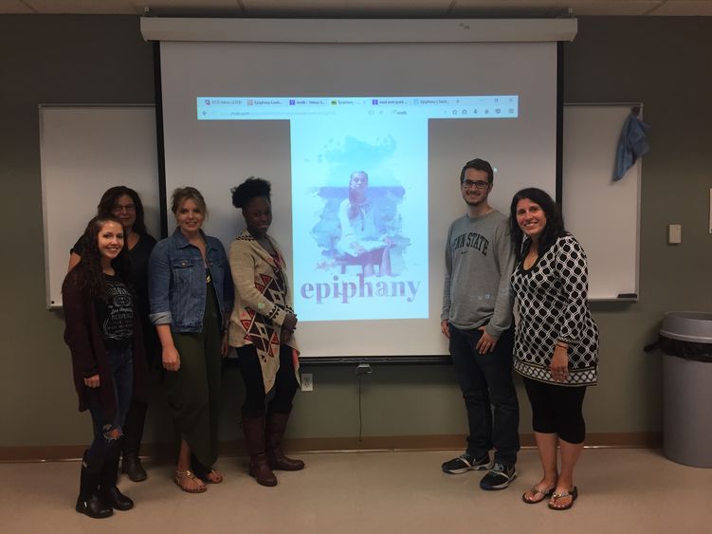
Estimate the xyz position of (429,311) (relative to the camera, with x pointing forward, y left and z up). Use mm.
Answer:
(2996, -425, -260)

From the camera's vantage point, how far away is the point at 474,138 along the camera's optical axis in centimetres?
294

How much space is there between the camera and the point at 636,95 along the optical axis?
3.06m

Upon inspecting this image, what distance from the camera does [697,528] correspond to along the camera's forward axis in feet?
7.66

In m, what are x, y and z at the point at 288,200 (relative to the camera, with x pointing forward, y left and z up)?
(2.92, 0.38, 0.38)

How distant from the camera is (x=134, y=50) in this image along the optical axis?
9.63 ft

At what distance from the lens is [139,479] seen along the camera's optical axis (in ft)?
9.11

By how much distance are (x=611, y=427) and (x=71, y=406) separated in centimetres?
326

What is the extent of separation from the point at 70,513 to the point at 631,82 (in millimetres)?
3830

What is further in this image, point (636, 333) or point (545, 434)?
point (636, 333)

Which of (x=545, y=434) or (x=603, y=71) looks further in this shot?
(x=603, y=71)

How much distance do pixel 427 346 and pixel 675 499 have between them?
1443 millimetres

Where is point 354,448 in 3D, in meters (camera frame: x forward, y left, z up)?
(3.12, 0.01, -1.10)

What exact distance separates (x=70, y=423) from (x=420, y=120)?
2.71 metres

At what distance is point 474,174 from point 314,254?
3.23ft

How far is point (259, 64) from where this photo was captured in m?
2.86

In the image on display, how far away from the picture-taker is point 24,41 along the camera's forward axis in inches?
114

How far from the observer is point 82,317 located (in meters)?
2.17

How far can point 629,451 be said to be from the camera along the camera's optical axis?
3.13 meters

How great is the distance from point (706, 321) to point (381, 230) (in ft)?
6.13

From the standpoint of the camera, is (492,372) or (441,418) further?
(441,418)
